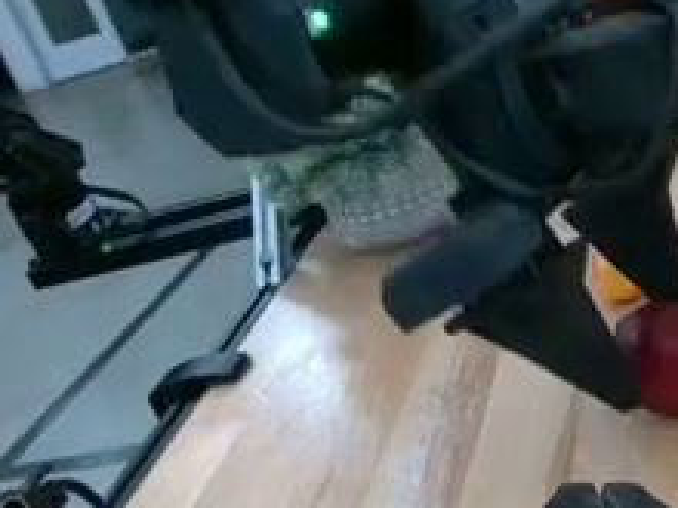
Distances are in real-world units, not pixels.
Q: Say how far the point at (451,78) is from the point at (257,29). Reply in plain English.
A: Best guess: 7.5 cm.
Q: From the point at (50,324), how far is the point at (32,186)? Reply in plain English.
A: Close to 279.3 cm.
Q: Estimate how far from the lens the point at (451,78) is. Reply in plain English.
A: Its depth is about 35.3 cm.
